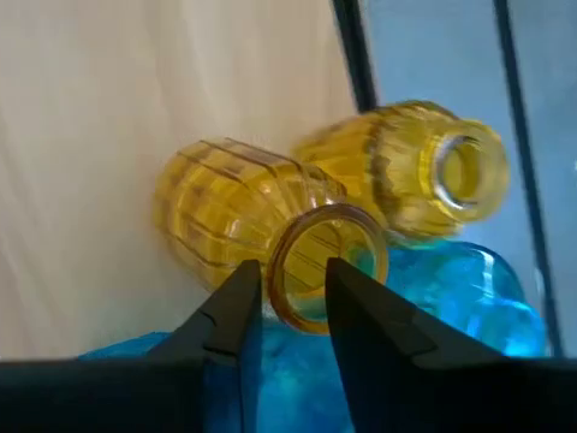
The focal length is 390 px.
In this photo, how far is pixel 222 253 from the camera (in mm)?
125

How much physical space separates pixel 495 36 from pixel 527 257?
2.596 ft

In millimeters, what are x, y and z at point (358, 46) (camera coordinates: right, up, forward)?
(45, 111, 260)

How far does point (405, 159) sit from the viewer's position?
0.146m

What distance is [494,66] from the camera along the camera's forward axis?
142.5cm

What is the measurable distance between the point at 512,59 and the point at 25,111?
1.651m

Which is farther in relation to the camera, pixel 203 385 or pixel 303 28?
pixel 303 28

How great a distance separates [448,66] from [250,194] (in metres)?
1.429

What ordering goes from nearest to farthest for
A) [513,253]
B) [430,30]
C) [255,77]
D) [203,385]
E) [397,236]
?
[203,385] → [397,236] → [255,77] → [430,30] → [513,253]

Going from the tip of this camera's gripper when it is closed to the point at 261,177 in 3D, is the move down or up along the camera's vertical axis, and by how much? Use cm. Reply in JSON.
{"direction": "up", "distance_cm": 3.2}

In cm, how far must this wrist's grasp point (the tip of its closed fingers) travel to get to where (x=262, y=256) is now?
1.1

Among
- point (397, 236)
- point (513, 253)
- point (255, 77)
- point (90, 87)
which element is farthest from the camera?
point (513, 253)

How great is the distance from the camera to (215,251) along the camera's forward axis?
0.128 m

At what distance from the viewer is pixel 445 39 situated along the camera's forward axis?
1.346 metres

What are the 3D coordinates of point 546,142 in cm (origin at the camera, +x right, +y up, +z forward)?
(93.6, 27.0, 152.2)

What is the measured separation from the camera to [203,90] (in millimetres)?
198

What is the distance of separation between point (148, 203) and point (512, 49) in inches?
64.16

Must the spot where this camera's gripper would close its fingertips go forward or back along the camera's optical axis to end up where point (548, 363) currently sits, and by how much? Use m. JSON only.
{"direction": "back", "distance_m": 0.069}

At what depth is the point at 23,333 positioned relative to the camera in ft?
0.670

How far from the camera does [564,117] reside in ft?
5.086

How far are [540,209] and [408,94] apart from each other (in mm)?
688

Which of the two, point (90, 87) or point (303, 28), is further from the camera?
point (303, 28)

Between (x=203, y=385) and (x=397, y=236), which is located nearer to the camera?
(x=203, y=385)

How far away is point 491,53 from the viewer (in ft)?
4.650

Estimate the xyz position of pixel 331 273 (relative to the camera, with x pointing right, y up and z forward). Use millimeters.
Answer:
(10, -14, 100)

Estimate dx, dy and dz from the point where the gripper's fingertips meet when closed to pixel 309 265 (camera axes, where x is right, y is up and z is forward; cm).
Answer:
(0.6, 0.5, 0.2)

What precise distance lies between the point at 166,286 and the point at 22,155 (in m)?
0.091
